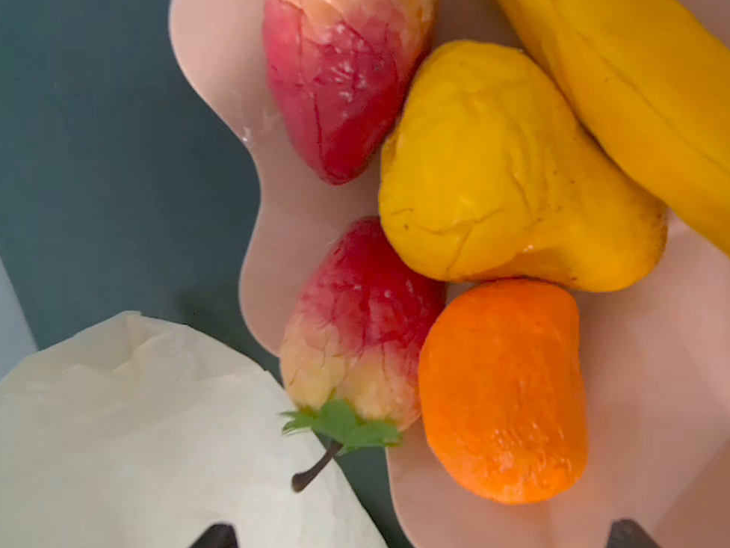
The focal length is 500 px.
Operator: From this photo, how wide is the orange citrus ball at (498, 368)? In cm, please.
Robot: 4
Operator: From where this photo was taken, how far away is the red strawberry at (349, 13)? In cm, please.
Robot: 13
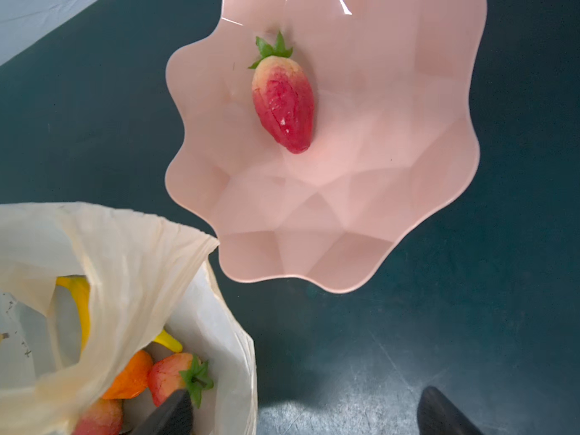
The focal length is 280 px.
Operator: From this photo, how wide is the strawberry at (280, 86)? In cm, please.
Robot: 5
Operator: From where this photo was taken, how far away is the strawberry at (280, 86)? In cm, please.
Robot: 22
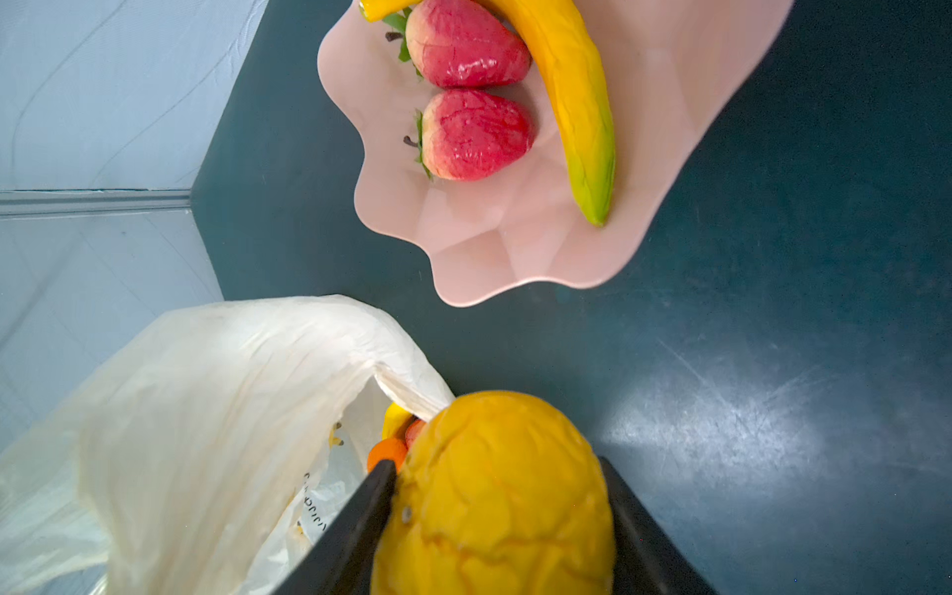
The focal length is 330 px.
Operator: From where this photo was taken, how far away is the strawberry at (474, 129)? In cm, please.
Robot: 20
